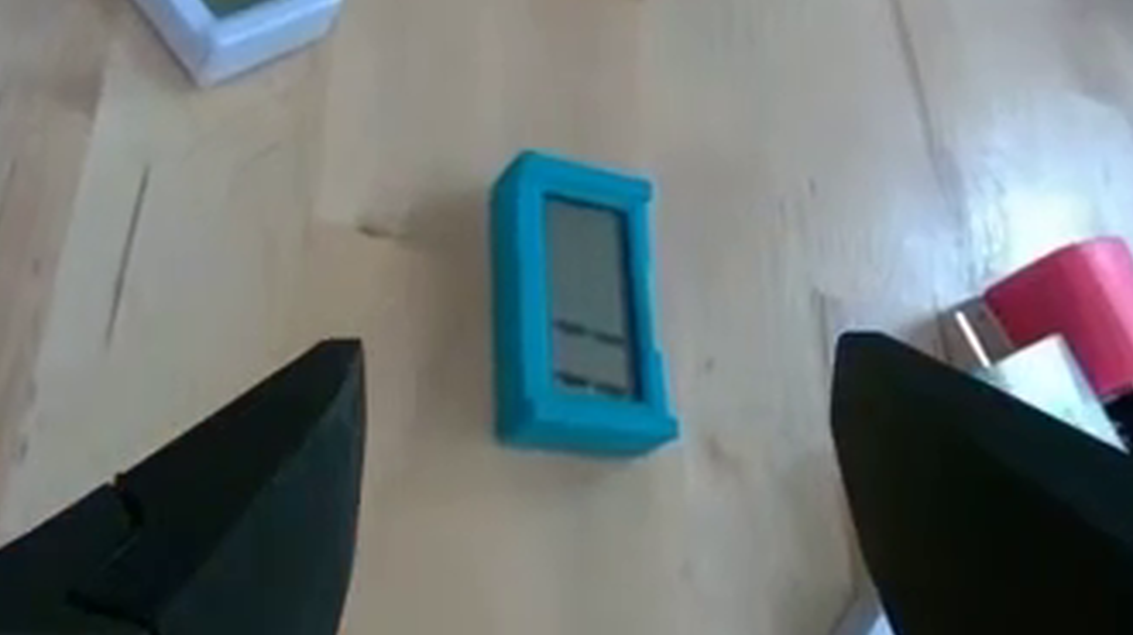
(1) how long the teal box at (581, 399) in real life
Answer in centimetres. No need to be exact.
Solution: 7
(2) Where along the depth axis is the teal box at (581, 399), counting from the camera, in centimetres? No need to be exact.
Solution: 23
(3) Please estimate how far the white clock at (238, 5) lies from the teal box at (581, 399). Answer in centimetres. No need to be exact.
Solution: 11
